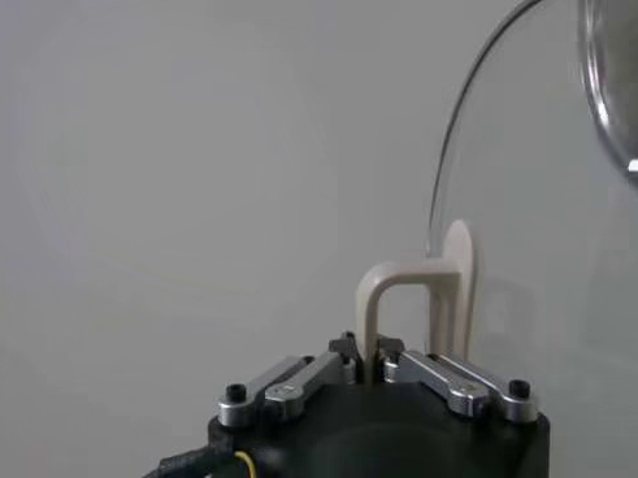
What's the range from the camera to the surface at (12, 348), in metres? Close to 0.693 m.
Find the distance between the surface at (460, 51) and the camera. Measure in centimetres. Looks like 51.7 cm.
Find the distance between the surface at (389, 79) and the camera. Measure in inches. Approximately 21.1 in.
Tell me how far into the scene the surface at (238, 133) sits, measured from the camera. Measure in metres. Roughly 0.581 m from the viewpoint.
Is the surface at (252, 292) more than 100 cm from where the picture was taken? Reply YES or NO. NO
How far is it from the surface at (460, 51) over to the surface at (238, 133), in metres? Close to 0.303 m.
